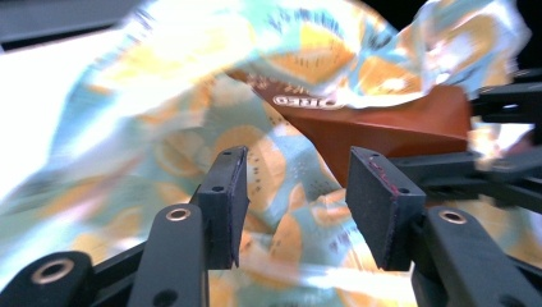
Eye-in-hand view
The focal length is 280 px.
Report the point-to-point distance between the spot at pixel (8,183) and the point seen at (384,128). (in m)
roughly 0.241 meters
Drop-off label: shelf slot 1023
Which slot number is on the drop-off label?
The drop-off label says slot 1023.
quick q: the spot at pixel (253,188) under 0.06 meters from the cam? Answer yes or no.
No
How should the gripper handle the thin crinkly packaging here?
Pinch a loose fold gently and lift slowly so the thin film doesn't tear or slip.
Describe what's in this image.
Two black gripper fingers are over a crinkled, shiny plastic package with an orange and light blue pattern, with a brown item with pale lettering behind them.
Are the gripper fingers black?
Yes, both gripper fingers are black.
